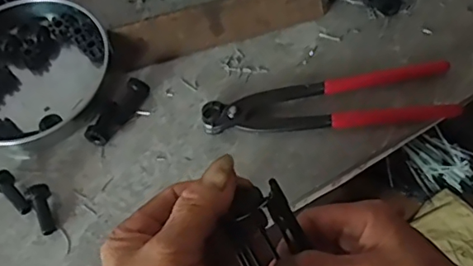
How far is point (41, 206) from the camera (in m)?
0.39
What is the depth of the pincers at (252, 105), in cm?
42.1
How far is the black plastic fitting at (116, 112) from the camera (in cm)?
42.7
